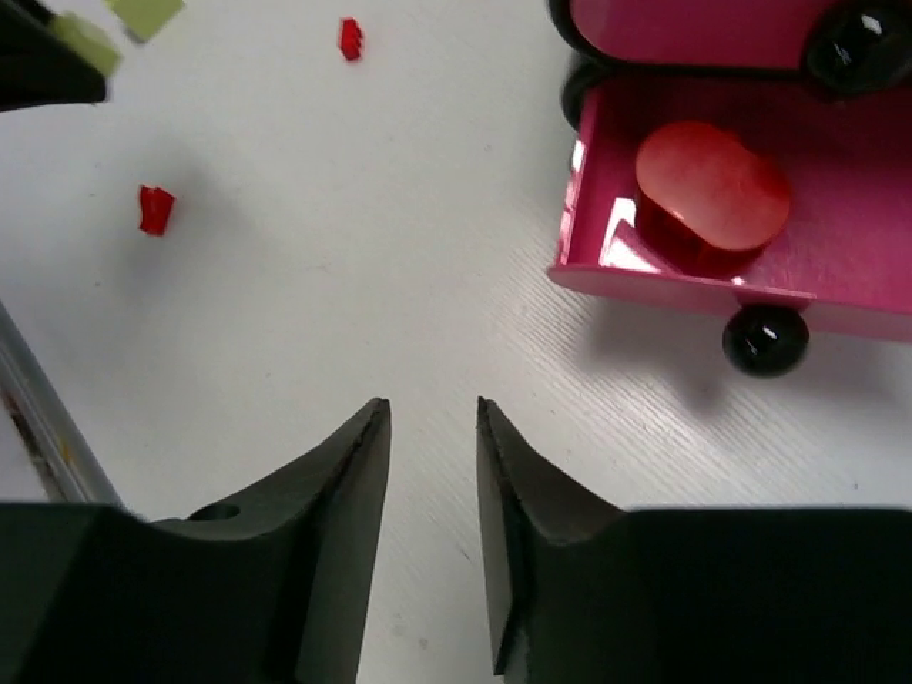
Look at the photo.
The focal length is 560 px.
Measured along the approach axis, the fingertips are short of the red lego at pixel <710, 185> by 107 mm.
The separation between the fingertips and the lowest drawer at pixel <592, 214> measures 141 mm.
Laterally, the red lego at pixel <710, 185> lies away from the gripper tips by 106 mm to the right.
